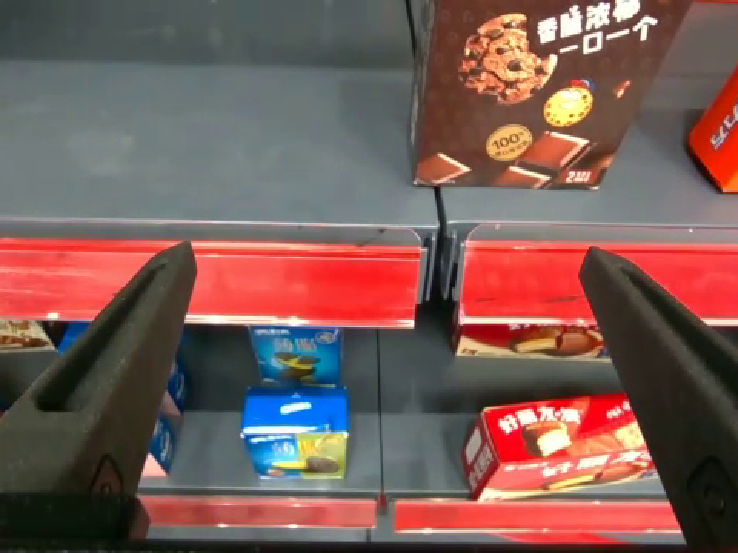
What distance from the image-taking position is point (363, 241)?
0.742 feet

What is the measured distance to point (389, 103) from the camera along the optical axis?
0.291m

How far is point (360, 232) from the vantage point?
0.747 ft

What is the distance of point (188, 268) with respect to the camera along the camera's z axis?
11.1 cm

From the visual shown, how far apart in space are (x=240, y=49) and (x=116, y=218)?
0.521 feet

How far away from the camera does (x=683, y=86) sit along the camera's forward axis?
0.310 m

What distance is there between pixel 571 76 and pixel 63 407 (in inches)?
7.98

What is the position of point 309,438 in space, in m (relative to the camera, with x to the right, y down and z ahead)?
(-0.057, 0.154, 0.475)

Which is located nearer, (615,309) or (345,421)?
(615,309)

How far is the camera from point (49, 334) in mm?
610

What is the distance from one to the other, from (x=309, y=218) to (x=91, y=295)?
10.8 centimetres

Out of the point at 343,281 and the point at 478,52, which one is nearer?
the point at 478,52

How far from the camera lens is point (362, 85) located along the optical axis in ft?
0.990

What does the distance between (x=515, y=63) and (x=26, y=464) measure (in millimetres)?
197

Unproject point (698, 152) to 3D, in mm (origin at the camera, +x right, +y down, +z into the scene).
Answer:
(167, -63, 256)

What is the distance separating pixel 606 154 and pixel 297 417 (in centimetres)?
35.5

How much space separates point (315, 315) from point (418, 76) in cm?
11.8

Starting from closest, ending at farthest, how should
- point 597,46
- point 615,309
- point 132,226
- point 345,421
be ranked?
point 615,309 → point 597,46 → point 132,226 → point 345,421

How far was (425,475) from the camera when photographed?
22.38 inches

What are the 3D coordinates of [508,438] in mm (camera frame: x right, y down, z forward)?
(132, 155, 482)

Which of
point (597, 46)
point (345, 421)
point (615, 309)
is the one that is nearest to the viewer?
point (615, 309)

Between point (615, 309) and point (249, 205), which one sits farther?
point (249, 205)

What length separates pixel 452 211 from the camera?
0.233 metres
